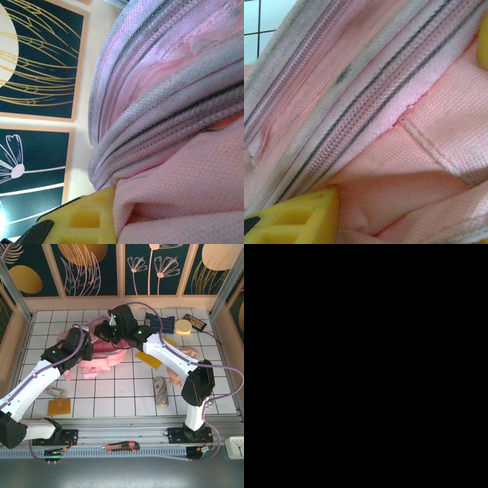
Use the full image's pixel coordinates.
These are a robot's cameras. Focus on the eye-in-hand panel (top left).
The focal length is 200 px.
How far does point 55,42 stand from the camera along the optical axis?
1.808ft

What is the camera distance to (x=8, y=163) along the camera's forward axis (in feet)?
1.700

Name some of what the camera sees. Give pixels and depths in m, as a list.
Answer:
- fabric (196,173): 0.055 m

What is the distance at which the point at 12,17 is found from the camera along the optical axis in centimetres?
48.6

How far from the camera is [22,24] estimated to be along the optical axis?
0.500 meters

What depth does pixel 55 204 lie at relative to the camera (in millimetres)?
604

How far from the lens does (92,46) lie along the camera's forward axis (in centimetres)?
61.3

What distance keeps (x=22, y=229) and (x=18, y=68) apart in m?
0.449

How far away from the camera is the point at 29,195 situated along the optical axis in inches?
21.99

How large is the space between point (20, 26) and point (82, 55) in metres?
0.175

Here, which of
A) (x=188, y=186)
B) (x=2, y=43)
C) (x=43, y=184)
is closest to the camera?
(x=188, y=186)

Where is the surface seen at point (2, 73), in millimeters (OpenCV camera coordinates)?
(-299, -121, 489)

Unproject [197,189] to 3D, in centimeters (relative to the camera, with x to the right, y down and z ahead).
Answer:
(2.0, 1.8, 5.4)

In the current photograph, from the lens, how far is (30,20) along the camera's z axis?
1.674ft

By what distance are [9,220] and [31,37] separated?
1.635ft

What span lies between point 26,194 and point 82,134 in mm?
231

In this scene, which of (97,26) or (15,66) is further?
(97,26)

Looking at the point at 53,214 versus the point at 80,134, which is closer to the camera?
the point at 53,214
